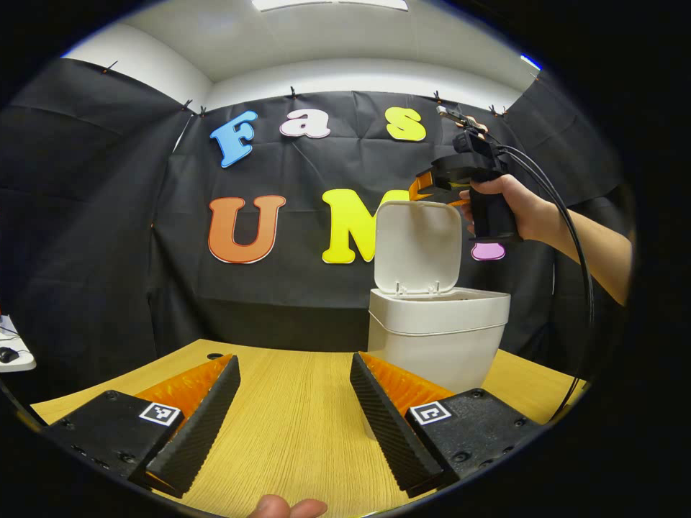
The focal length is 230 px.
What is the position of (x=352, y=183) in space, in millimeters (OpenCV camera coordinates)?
(34, -311, 794)

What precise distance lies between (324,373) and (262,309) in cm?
30.9

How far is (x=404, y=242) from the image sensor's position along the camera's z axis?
1.439 ft

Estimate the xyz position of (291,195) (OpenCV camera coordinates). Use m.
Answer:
(-0.187, -0.260, 0.775)

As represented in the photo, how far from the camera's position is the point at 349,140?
81.4cm

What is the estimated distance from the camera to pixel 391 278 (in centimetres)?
43.6

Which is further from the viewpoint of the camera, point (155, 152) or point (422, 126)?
point (422, 126)

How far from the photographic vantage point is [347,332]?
2.272ft

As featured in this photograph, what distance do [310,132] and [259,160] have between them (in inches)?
9.98

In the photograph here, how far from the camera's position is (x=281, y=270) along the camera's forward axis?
28.41 inches

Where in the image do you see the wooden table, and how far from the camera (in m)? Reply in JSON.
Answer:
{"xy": [287, 424], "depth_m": 0.292}

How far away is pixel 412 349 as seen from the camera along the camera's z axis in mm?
244

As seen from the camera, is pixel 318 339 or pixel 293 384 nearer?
pixel 293 384

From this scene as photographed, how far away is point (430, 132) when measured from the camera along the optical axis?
853mm

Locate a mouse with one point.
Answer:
[8, 354]

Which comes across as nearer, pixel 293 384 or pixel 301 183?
pixel 293 384

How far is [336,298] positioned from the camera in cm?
71.8

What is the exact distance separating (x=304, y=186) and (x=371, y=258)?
14.67 inches

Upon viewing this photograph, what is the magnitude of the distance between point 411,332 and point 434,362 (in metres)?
0.06

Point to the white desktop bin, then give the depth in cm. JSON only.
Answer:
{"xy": [437, 338], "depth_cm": 24.1}
